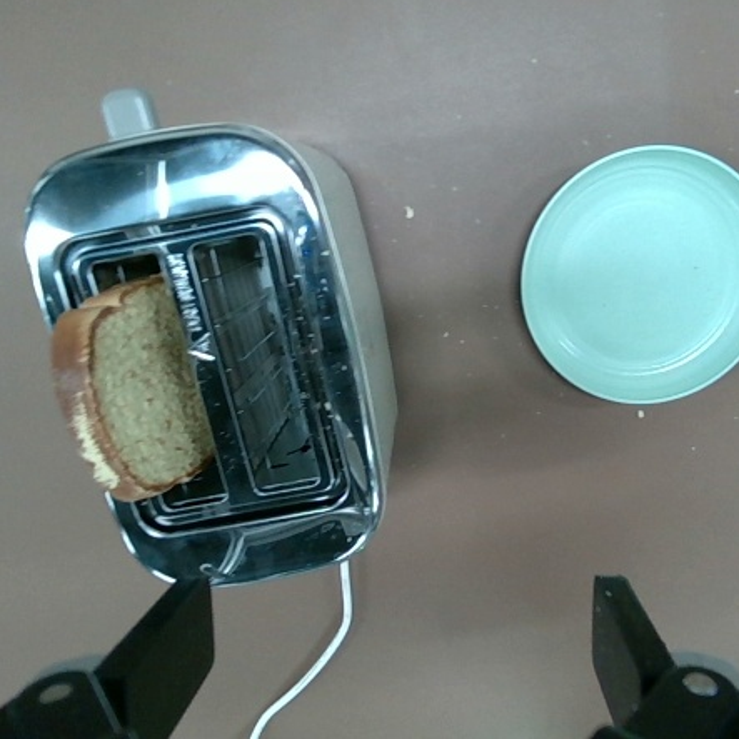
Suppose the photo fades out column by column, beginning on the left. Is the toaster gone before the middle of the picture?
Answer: yes
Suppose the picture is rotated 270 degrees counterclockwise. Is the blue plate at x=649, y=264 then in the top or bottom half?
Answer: bottom
